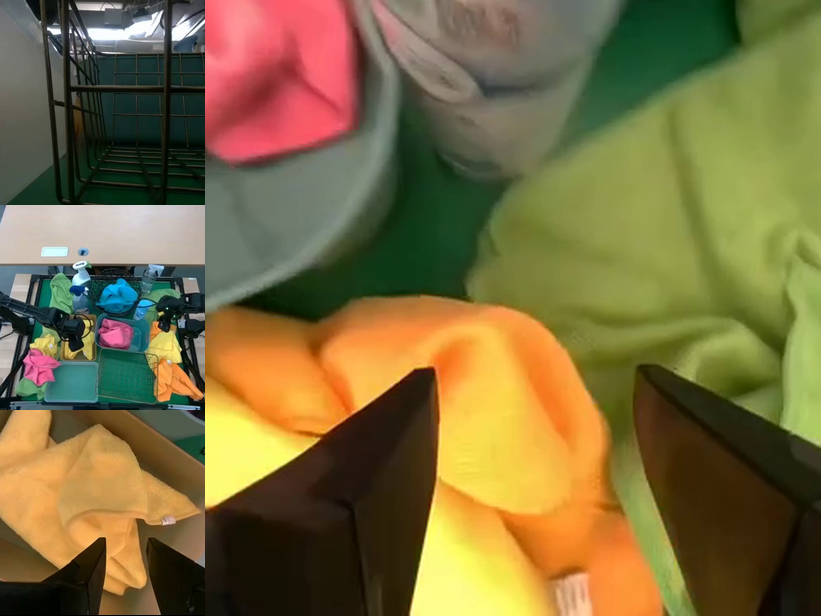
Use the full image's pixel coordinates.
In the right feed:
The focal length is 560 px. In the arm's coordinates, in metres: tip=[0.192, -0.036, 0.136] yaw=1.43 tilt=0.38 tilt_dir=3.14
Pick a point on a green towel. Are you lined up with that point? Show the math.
Green towel: pixel (740, 257)
Where the gripper would land: (526, 375)
Error right in the picture ≈ 0.095 m
Error up in the picture ≈ 0.044 m
Picture right, in the arm's axes = (cos(yaw), sin(yaw)) = (cos(1.43), sin(1.43)) = (0.140, 0.990)
Picture up, in the arm's axes = (-sin(yaw), cos(yaw)) = (-0.990, 0.140)
Move = error right · picture right + error up · picture up = 0.095 · (0.140, 0.990) + 0.044 · (-0.990, 0.140) = (-0.030, 0.100) m
New position = tip + move = (0.192, -0.036) + (-0.030, 0.100) = (0.162, 0.064) m
Distance to move = √((-0.030)² + 0.100²) = 0.104 m
Lined up (within 0.02 m)? 0.104 ≥ 0.02, so no
